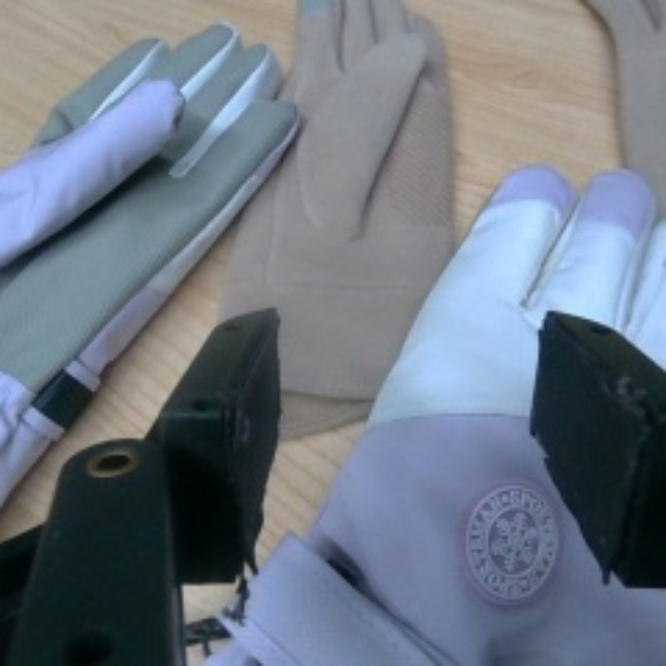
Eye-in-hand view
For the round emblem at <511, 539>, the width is 21 mm.
